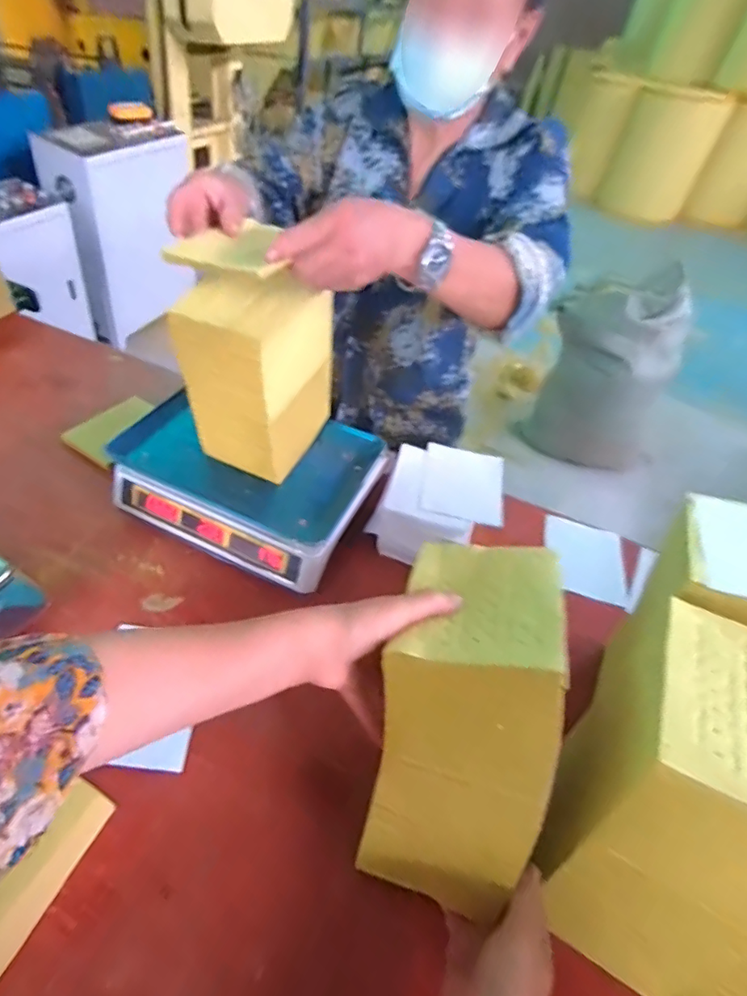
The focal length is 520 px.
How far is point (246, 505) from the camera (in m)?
0.698
